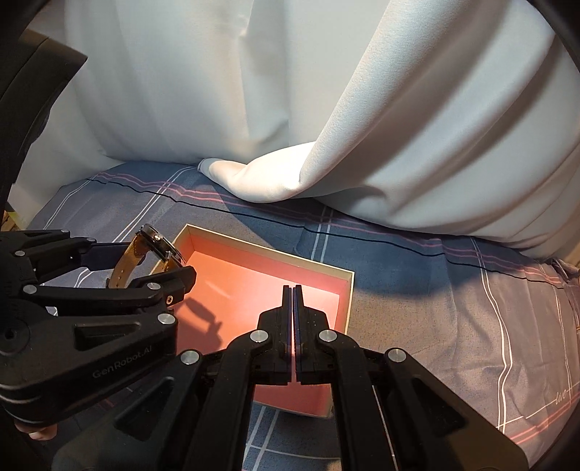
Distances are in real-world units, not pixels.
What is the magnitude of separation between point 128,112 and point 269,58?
0.903 feet

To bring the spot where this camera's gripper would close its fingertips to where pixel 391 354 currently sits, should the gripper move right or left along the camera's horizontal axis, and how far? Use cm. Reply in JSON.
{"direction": "right", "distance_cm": 3.5}

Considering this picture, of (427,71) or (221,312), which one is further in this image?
(221,312)

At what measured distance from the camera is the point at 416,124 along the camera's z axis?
0.500ft

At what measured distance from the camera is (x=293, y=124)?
272 mm

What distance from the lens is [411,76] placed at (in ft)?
0.311

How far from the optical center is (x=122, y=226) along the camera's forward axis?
308 mm

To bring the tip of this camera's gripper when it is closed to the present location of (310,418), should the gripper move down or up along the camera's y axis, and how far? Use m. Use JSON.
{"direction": "down", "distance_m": 0.136}

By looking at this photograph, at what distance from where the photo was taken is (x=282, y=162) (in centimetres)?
23.5

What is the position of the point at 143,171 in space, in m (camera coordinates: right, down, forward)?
(-0.339, -0.147, 0.424)

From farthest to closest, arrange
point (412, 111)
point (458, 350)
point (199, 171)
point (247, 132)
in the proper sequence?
point (199, 171) → point (247, 132) → point (458, 350) → point (412, 111)

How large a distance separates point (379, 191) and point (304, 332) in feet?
0.612

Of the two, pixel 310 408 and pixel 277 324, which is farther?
pixel 310 408

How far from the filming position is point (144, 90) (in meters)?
0.242

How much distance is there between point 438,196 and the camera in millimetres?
214

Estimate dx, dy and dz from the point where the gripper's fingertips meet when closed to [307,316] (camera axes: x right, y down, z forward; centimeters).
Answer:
(0.7, 0.1, -3.2)

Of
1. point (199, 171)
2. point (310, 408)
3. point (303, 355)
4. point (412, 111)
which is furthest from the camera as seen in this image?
point (199, 171)

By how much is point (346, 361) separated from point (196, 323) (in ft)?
0.661

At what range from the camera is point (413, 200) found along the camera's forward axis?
0.224 meters

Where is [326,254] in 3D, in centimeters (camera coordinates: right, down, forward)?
(5.0, 2.6, 30.0)

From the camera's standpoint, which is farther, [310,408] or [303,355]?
[310,408]

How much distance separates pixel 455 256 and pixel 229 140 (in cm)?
43.4

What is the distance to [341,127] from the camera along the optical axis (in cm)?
13.6

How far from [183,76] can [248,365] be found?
343mm

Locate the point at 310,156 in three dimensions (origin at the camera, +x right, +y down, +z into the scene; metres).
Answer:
(0.017, -0.063, 0.173)

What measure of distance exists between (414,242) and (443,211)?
0.345 ft

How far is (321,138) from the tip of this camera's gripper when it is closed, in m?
0.114
